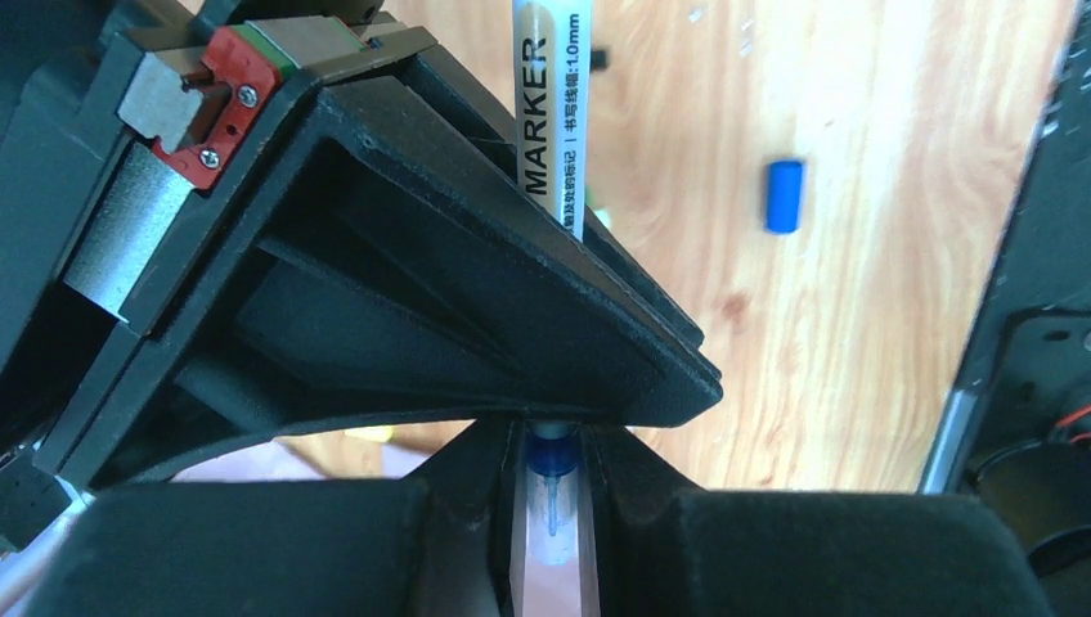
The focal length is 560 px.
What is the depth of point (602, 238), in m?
0.11
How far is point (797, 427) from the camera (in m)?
0.33
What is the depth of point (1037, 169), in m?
0.23
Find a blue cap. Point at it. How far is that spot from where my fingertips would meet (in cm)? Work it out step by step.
Where the fingertips would meet: at (552, 383), depth ≈ 14.9 cm
Blue cap: at (785, 170), depth ≈ 24.3 cm
Forward = object depth - fingertip depth = 24.3 - 14.9 = 9.4 cm
Right of the fingertips ≈ 10.2 cm
Down from the fingertips ≈ -8.2 cm
Straight-line distance = √(forward² + right² + down²) = √(9.4² + 10.2² + (-8.2)²) = 16.1 cm
